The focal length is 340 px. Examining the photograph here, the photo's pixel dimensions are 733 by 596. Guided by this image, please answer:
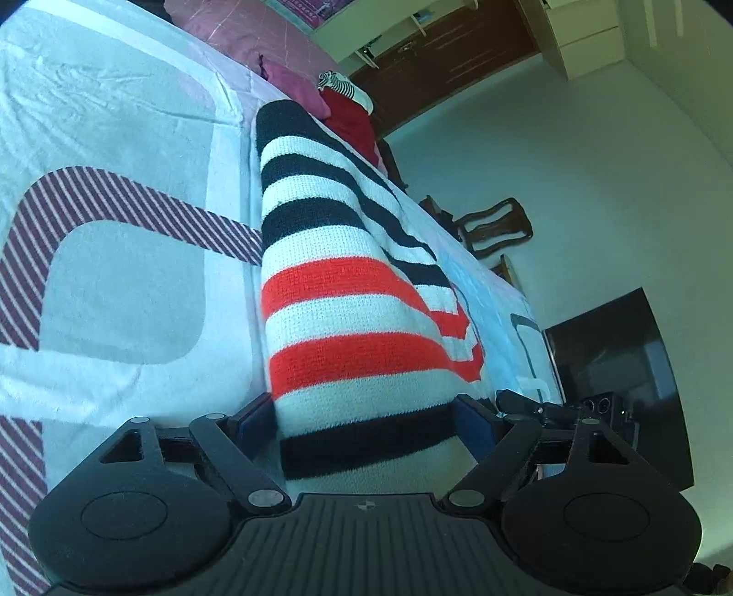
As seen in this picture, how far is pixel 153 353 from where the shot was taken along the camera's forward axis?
125 mm

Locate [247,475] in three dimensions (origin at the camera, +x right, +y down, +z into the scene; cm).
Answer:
(-2.7, 3.6, 7.0)

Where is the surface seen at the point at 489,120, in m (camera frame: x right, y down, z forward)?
(1.091, -1.773, 2.560)

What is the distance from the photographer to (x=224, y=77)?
232mm

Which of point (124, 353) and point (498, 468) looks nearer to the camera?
point (498, 468)

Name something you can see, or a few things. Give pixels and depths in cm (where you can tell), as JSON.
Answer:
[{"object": "wooden chair", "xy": [495, 229], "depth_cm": 234.1}, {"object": "dark TV screen", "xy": [619, 367], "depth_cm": 153.7}, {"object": "folded knit sweater", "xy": [348, 293]}, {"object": "light patterned bed sheet", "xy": [128, 256], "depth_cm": 12.7}]

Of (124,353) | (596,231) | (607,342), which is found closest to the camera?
(124,353)

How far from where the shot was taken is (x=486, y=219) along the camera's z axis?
2408 millimetres

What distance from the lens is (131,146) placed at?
140 millimetres

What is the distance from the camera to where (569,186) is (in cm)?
208.6

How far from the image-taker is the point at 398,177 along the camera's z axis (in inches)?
119.43

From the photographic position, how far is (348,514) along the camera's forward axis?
0.194 feet

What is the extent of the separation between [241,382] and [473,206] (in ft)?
8.909

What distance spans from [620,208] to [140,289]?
264.5 cm

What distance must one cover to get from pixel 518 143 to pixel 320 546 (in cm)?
303.6

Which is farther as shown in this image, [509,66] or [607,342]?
[509,66]

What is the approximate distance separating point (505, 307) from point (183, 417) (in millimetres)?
762

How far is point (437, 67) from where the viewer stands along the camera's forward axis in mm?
2432
